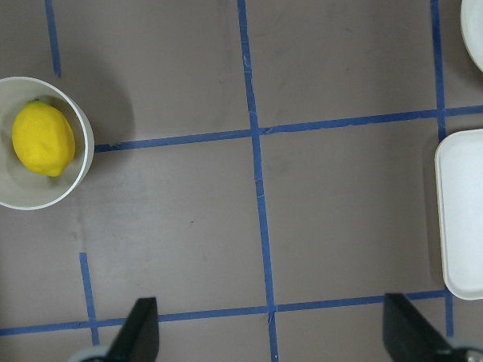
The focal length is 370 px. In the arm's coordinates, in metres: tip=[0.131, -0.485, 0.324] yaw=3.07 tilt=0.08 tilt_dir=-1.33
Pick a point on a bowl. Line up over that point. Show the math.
Bowl: at (10, 185)
Spot straight below the gripper: (257, 205)
Offset right in the picture ≈ -0.302 m
Offset up in the picture ≈ 0.036 m
Picture right, in the arm's axes = (cos(yaw), sin(yaw)) = (cos(3.07), sin(3.07)) = (-0.997, 0.072)
Picture up, in the arm's axes = (-sin(yaw), cos(yaw)) = (-0.072, -0.997)
Move = offset right · picture right + offset up · picture up = -0.302 · (-0.997, 0.072) + 0.036 · (-0.072, -0.997) = (0.299, -0.058) m
Target = tip + move = (0.131, -0.485) + (0.299, -0.058) = (0.430, -0.543) m
Length of the move = √(0.299² + (-0.058)²) = 0.305 m
Lined up to begin with (within 0.02 m)? 0.305 ≥ 0.02, so no
